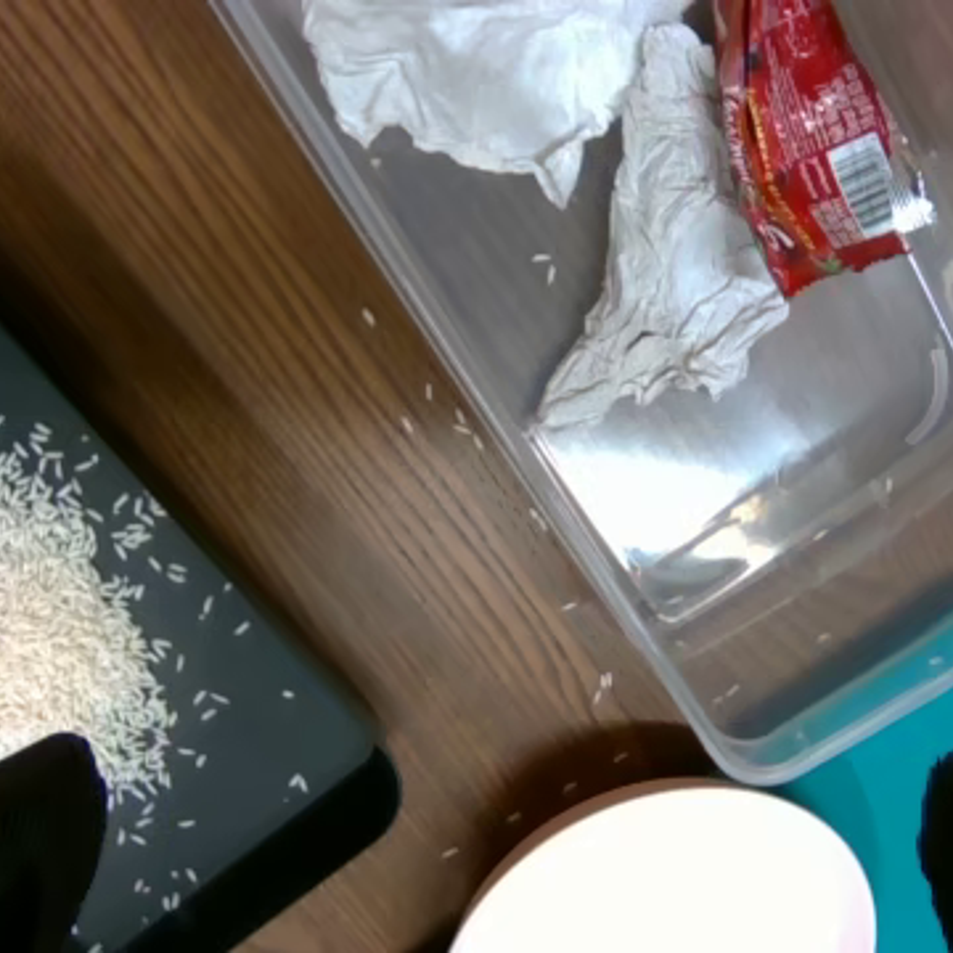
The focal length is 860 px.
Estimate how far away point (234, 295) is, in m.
0.303
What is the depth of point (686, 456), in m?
0.334
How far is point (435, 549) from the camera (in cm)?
33.0
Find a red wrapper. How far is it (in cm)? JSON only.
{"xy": [827, 183], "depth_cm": 28.4}
